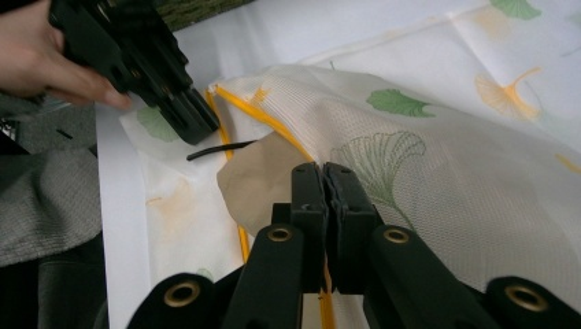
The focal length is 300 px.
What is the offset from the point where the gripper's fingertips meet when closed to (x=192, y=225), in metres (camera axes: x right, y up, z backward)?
(-0.088, -0.043, -0.129)

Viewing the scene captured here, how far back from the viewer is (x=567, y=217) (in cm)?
19.4

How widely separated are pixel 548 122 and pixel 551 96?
0.026m

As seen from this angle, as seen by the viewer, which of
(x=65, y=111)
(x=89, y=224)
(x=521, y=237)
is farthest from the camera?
(x=65, y=111)

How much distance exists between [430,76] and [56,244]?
43.9 centimetres

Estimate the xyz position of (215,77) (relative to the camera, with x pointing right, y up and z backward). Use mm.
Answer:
(-77, 90, -308)

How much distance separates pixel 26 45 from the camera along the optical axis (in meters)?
0.207

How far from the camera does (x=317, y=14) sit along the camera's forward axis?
32.4 cm

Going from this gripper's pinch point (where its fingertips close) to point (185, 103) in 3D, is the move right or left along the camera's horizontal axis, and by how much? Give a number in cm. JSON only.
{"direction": "left", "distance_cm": 9.0}

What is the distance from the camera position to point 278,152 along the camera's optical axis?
0.602 feet

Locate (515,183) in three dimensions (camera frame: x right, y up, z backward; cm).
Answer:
(15.8, -1.3, -20.7)

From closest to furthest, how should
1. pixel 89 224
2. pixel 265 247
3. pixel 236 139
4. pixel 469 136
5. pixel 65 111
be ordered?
pixel 265 247, pixel 469 136, pixel 236 139, pixel 89 224, pixel 65 111

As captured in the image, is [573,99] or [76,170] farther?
[76,170]

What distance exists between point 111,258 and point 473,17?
396mm

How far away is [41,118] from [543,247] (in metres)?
1.564

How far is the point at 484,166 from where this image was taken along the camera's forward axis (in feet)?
0.707

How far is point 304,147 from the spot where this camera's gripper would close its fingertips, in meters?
0.063

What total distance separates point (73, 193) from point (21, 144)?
3.610ft

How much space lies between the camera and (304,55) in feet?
0.991

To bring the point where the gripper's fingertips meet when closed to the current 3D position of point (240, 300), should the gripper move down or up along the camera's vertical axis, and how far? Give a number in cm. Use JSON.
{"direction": "down", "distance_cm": 1.7}

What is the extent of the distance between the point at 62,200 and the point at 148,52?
0.890 feet

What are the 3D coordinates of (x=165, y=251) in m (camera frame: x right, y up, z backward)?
(-0.099, -0.069, -0.236)

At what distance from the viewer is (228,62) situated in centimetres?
31.4

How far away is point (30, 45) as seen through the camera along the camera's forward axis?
20.8cm

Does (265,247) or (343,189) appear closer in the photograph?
(265,247)

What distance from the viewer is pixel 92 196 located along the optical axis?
14.78 inches

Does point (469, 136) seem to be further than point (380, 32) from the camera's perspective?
No
